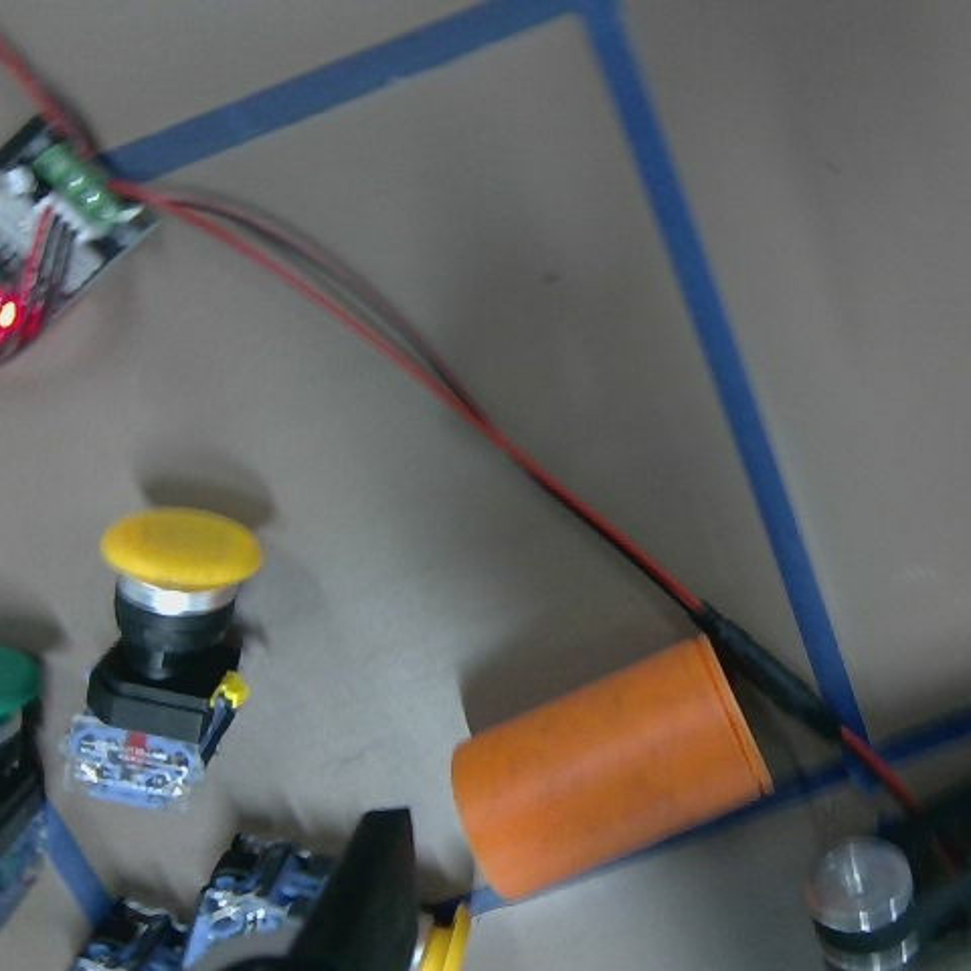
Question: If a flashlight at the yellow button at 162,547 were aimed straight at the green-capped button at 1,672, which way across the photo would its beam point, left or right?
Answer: left

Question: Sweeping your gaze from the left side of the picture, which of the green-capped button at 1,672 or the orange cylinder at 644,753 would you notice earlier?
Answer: the green-capped button

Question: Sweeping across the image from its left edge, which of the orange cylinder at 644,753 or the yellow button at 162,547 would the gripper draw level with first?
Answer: the yellow button

